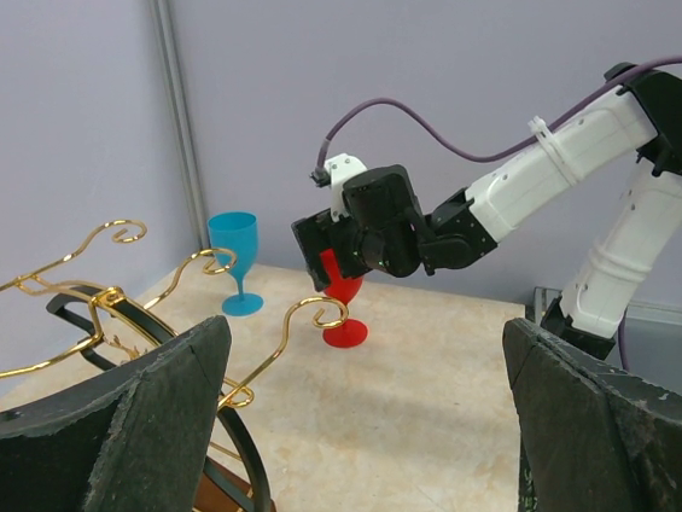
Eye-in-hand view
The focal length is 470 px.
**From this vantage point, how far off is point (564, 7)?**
67.5 centimeters

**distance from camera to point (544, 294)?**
86.7 centimeters

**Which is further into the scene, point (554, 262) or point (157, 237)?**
Point (157, 237)

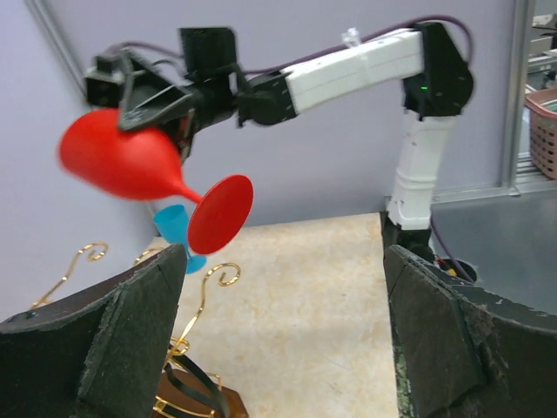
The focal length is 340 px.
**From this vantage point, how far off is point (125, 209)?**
101.5 centimeters

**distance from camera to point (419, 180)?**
52.9 centimeters

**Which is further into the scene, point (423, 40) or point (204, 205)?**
Point (423, 40)

